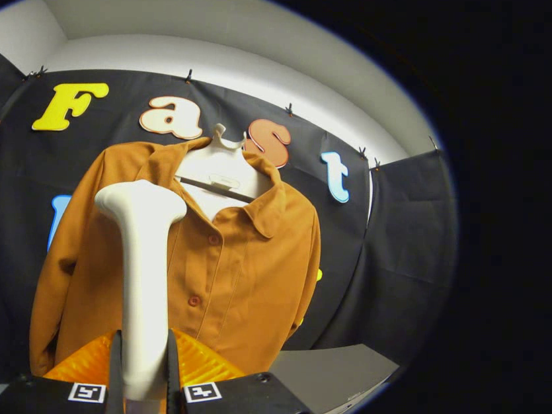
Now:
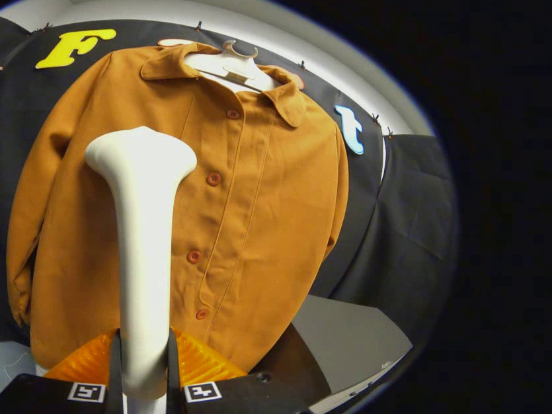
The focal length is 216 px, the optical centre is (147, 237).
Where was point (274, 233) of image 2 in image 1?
[242, 332]
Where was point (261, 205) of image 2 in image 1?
[232, 314]
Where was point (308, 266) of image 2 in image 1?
[272, 350]
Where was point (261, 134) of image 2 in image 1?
[237, 254]
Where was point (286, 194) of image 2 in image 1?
[254, 302]
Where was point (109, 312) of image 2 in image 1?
hidden
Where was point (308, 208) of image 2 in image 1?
[274, 308]
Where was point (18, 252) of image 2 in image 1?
[41, 344]
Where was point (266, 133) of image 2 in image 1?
[241, 252]
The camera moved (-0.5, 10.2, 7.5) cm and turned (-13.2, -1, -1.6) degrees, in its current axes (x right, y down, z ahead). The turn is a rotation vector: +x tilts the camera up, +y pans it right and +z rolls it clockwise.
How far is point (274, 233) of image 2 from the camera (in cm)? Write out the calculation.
In image 1: (242, 332)
Lens distortion: too large to triangulate
Estimated depth ≈ 21.5 cm
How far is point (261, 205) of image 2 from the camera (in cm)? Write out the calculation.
In image 1: (232, 314)
Lens distortion: too large to triangulate
Estimated depth ≈ 21.1 cm
